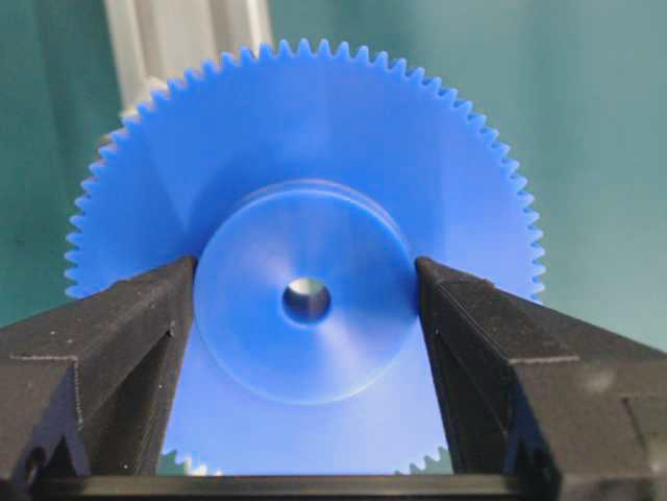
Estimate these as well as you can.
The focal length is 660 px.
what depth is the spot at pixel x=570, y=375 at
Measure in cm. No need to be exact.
Along the camera's viewing axis, the spot at pixel x=570, y=375 is 9 centimeters out.
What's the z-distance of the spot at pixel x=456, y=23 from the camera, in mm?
Measured from the camera, the spot at pixel x=456, y=23 is 236 millimeters away.
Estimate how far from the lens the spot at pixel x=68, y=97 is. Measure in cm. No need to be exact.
Looking through the camera, the spot at pixel x=68, y=97 is about 26 centimeters away.
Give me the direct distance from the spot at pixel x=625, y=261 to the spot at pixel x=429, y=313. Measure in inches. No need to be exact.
The actual distance between the spot at pixel x=625, y=261 and the spot at pixel x=429, y=313 is close to 5 inches.
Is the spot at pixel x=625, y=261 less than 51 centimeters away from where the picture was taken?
Yes.
